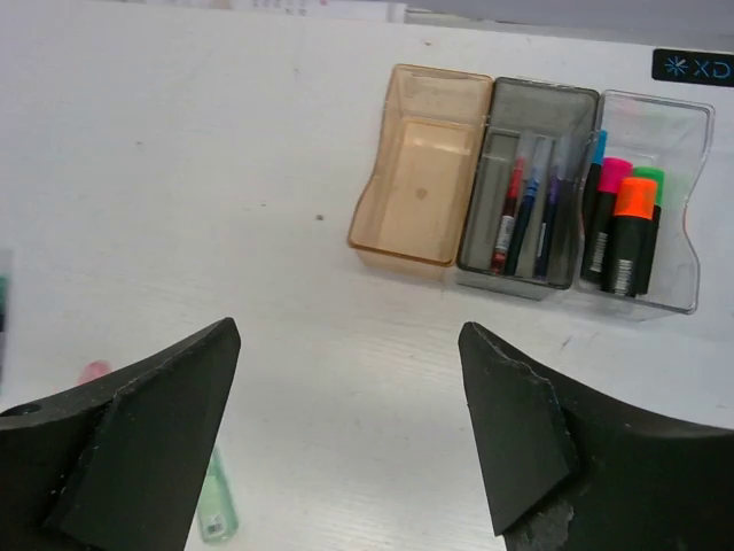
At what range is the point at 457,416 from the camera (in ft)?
1.167

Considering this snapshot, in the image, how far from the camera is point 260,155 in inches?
16.95

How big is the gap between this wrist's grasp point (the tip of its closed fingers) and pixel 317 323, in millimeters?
240

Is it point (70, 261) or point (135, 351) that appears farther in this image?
point (70, 261)

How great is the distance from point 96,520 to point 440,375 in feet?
1.017

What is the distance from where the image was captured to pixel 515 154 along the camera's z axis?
1.302ft

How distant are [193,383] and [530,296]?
0.299m

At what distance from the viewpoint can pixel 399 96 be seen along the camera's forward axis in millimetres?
393

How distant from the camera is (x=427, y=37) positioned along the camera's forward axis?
44.2 cm

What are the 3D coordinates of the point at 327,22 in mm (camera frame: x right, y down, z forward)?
(-41, -268, 460)

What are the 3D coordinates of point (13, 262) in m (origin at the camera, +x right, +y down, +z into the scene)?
(-0.346, -0.020, 0.434)

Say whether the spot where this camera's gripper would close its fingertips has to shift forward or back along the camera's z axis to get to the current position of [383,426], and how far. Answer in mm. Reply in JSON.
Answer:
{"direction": "forward", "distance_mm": 211}

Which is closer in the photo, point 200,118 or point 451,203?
point 451,203

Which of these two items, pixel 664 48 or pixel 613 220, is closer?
pixel 613 220

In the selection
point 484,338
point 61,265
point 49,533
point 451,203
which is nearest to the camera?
point 49,533

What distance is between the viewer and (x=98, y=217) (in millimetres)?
435

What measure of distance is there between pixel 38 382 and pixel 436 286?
367 millimetres

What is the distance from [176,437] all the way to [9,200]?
48.6 cm

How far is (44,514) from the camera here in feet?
0.212

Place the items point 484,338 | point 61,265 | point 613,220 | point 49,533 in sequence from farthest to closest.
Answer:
point 61,265, point 613,220, point 484,338, point 49,533

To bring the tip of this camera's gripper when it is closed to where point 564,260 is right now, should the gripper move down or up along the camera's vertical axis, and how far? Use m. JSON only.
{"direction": "up", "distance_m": 0.034}

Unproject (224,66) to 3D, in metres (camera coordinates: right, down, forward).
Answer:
(-0.148, -0.223, 0.461)

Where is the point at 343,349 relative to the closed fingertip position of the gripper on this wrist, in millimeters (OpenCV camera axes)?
(-14, 40, 229)

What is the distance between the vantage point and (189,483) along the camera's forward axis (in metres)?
0.112

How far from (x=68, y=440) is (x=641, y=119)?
1.376ft

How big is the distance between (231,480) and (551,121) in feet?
1.315

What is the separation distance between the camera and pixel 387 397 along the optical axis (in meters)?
0.365
